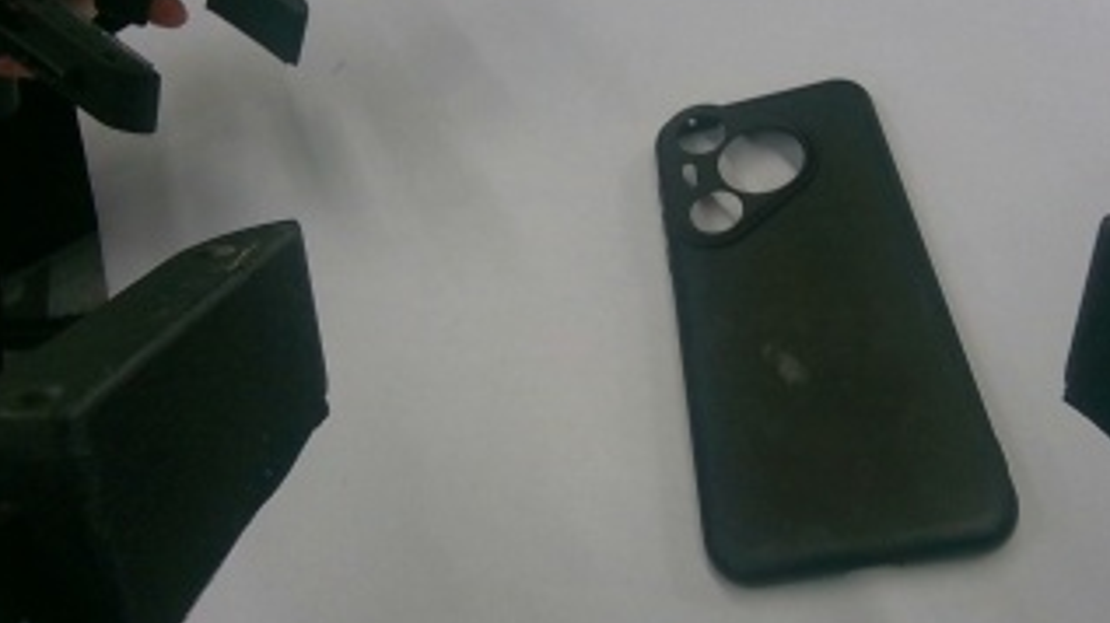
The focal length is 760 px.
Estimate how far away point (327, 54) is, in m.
0.379
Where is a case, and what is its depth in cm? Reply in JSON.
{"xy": [828, 348], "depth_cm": 21.4}
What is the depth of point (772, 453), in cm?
20.1
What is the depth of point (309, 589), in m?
0.224
